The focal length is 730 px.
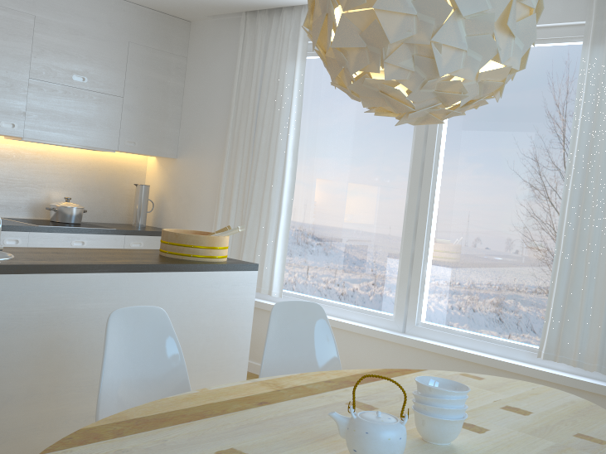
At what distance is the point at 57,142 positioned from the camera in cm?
528

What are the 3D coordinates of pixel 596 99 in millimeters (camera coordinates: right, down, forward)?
(1565, -684, 3952)

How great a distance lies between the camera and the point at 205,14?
5.77 m

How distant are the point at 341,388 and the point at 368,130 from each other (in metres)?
2.83

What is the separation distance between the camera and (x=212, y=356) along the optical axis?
3.90m

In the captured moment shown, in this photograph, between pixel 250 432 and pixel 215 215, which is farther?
pixel 215 215

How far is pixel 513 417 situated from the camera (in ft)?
7.73

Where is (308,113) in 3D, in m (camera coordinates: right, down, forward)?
(0.04, -0.83, 5.36)

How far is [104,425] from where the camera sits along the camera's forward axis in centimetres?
185

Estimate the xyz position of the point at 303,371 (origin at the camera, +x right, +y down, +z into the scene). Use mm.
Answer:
(-1, 619, 3157)

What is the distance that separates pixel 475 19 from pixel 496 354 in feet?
9.73

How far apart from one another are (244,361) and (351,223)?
141 cm

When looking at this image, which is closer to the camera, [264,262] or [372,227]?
[372,227]

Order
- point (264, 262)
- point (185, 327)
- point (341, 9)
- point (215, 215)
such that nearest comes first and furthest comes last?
point (341, 9)
point (185, 327)
point (264, 262)
point (215, 215)

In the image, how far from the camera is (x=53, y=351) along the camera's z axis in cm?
315

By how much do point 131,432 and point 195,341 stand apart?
1.98 meters

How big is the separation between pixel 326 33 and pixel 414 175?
287cm

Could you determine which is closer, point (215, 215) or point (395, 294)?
point (395, 294)

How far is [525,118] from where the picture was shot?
432cm

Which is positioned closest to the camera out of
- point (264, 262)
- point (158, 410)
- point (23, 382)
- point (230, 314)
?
point (158, 410)

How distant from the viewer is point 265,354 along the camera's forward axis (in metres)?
3.04

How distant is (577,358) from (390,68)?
2.60 metres

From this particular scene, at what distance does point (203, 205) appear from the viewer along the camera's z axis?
19.4ft
